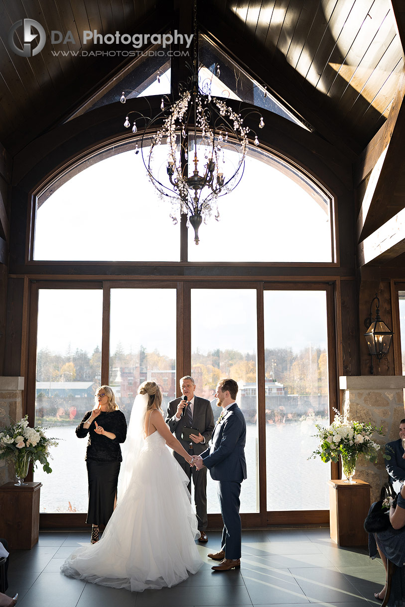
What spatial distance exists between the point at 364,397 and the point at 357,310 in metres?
0.93

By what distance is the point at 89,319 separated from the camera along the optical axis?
561cm

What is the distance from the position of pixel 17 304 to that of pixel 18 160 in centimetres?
157

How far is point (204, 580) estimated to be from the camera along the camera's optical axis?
3.89 meters

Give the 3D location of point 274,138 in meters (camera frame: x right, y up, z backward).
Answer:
(0.82, 1.87, -5.89)

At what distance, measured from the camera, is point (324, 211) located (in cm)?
591

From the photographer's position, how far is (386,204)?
5246mm

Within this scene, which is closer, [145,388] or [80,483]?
[145,388]

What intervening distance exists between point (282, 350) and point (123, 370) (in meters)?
1.73

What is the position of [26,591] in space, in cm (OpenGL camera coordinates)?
(-125, -205, -370)

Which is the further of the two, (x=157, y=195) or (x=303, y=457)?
(x=303, y=457)

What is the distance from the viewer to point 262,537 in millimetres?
5012

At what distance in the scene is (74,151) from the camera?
18.8ft

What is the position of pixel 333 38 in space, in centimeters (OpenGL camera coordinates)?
(123, 249, -487)

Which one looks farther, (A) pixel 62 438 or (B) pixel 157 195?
(A) pixel 62 438

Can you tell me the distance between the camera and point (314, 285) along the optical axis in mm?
5777

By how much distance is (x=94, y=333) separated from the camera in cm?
559

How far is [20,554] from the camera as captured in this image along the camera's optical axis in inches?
178

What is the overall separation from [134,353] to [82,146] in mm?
2360

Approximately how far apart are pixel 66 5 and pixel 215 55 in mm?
1898

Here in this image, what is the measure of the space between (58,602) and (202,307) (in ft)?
10.1

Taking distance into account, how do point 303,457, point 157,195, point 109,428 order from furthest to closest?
point 303,457 > point 109,428 > point 157,195

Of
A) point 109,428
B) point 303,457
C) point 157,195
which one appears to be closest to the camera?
point 157,195
